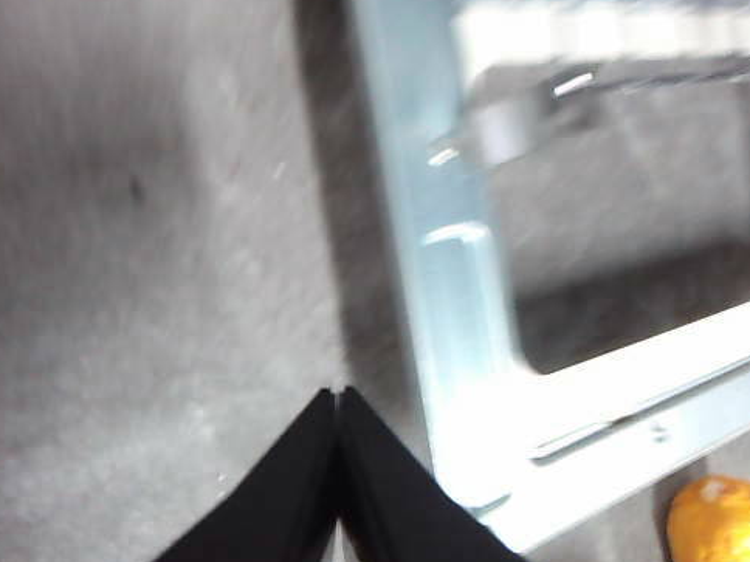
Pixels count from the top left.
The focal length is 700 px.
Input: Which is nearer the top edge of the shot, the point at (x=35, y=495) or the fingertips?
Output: The fingertips are closer to the top edge than the point at (x=35, y=495).
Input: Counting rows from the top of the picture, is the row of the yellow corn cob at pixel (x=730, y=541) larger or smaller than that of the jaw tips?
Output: The row number is larger for the yellow corn cob at pixel (x=730, y=541).
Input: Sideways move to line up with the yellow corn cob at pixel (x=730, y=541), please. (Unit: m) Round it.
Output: For the yellow corn cob at pixel (x=730, y=541): 0.14 meters to the right.
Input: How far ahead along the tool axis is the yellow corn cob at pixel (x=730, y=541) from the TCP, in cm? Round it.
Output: 10 centimeters from the fingertips.
